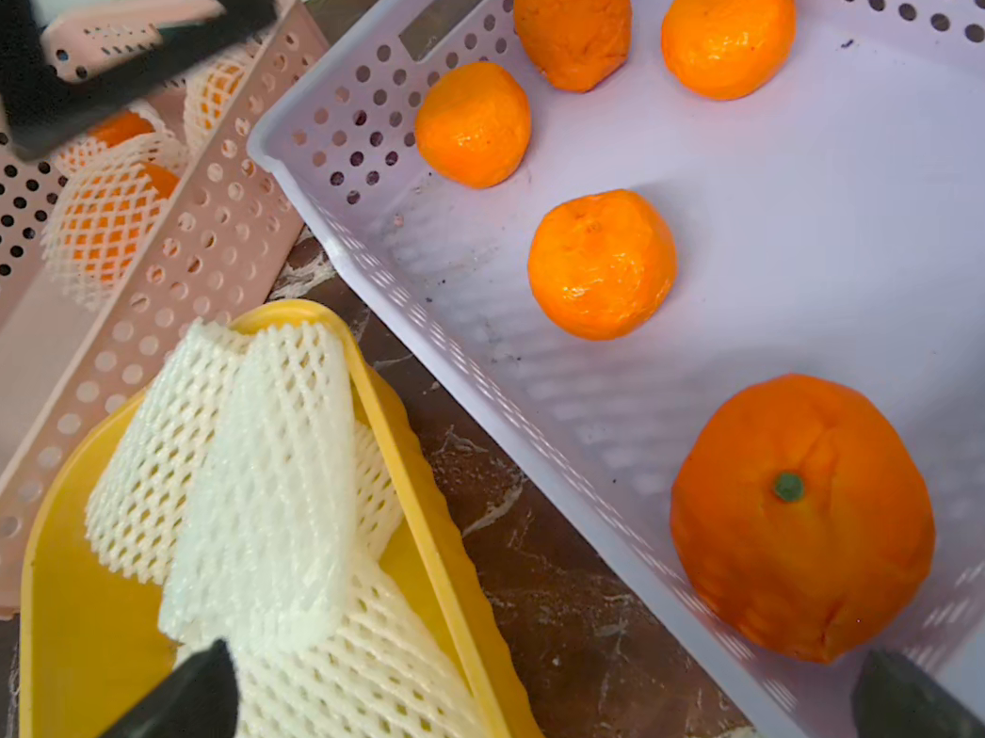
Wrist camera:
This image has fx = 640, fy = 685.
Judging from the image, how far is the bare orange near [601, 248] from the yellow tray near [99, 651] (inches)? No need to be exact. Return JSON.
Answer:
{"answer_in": 10}
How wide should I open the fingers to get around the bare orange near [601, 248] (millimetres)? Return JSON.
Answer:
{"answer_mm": 61}
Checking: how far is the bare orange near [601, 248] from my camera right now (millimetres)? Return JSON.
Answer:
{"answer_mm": 256}
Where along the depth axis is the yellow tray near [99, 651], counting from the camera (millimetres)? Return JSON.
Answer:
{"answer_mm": 261}
